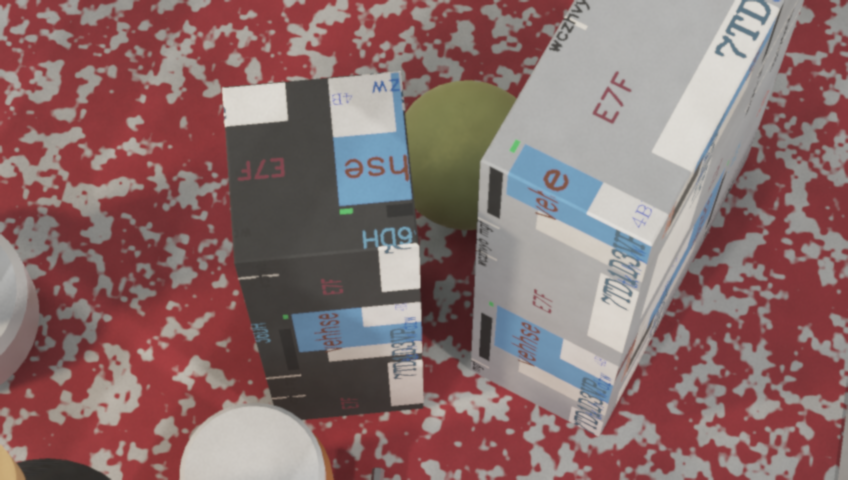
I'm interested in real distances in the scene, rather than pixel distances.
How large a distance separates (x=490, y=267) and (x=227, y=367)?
0.18 m

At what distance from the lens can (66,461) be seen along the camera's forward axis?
0.68m

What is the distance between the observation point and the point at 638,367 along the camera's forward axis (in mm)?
887

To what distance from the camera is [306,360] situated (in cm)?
80.0

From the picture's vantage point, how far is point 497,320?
806 millimetres

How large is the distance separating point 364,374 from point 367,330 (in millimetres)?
56

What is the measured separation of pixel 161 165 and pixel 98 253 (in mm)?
51

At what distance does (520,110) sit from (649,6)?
60 millimetres

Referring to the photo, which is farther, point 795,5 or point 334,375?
point 334,375

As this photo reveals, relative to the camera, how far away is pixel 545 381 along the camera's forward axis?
0.84m

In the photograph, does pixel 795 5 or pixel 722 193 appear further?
pixel 722 193

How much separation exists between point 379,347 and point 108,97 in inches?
8.78

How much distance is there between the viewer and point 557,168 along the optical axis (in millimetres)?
666

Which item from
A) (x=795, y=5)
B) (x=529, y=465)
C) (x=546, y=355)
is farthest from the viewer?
(x=529, y=465)

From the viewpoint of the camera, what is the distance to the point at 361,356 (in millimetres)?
803

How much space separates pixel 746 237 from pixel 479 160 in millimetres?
138

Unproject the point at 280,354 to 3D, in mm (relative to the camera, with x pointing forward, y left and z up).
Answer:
(790, 57, -45)

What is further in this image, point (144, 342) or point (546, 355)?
point (144, 342)

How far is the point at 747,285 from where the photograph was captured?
0.90 m

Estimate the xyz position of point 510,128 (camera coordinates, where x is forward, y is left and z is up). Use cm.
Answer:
(67.2, -2.9, 3.8)

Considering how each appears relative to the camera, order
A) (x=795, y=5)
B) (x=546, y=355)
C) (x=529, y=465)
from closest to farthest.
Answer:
(x=795, y=5) → (x=546, y=355) → (x=529, y=465)

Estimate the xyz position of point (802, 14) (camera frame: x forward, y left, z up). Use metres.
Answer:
(0.950, -0.180, 0.108)

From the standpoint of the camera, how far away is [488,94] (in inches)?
34.23
